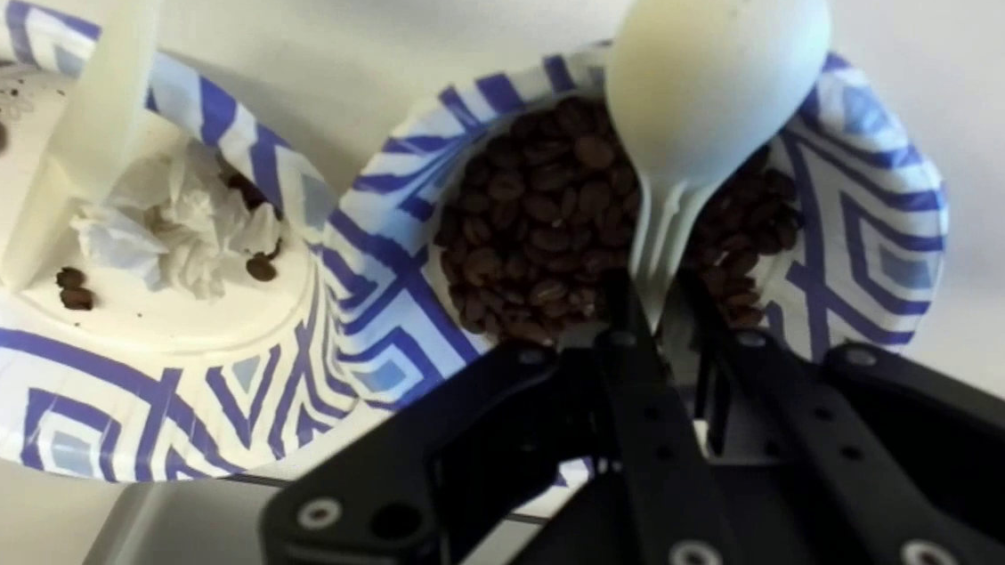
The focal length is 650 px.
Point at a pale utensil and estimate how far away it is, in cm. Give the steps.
Pixel: (115, 93)
Opposite edges: (58, 119), (132, 150)
Size in the image = sqrt((132 - 58)**2 + (150 - 119)**2) = 80 px
True size ~ 1.4 cm
Distance from the camera = focal length * true size / size in the image = 650 * 1.4 / 80 = 11.4 cm
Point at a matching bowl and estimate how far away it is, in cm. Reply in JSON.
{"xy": [247, 409], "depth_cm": 19.9}
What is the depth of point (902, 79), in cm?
15.6
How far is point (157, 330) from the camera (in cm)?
20.5
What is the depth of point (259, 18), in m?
0.149
